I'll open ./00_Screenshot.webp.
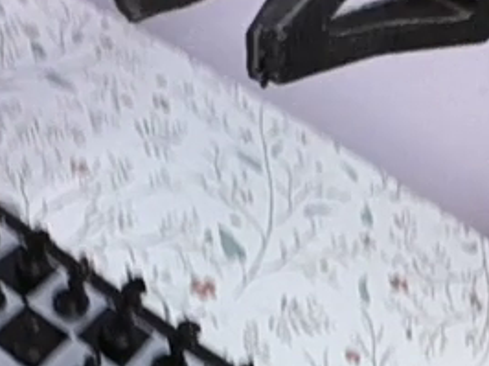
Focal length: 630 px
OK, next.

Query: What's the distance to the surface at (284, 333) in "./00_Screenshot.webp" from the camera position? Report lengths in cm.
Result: I'd say 37.9 cm.
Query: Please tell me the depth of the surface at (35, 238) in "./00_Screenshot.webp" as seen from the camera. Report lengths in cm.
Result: About 32.3 cm.
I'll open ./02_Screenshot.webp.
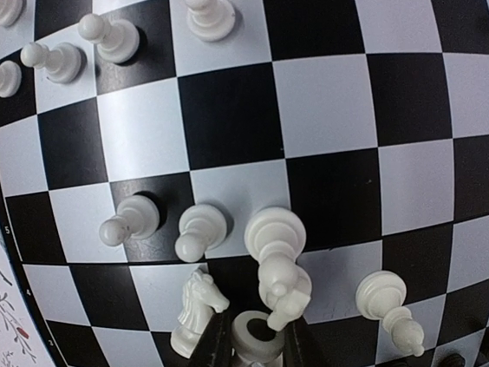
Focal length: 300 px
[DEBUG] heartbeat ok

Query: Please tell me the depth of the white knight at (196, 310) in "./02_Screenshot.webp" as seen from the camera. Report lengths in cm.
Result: Around 9.7 cm.
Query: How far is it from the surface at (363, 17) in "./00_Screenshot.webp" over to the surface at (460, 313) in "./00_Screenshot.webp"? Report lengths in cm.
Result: It comes to 38.7 cm.
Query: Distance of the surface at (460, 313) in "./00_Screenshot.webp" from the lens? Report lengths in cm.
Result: Its depth is about 46.2 cm.
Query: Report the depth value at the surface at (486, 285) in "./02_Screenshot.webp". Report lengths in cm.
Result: The camera is 9.7 cm from the surface at (486, 285) in "./02_Screenshot.webp".
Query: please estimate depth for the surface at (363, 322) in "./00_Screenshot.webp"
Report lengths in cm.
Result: The depth is 41.2 cm.
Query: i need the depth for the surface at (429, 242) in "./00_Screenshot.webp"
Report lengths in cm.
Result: Somewhere near 52.5 cm.
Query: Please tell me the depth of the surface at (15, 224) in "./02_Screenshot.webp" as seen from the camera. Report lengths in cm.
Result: Approximately 10.8 cm.
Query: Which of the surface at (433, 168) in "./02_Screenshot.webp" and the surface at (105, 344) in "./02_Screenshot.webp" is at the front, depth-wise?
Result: I'd say the surface at (433, 168) in "./02_Screenshot.webp".
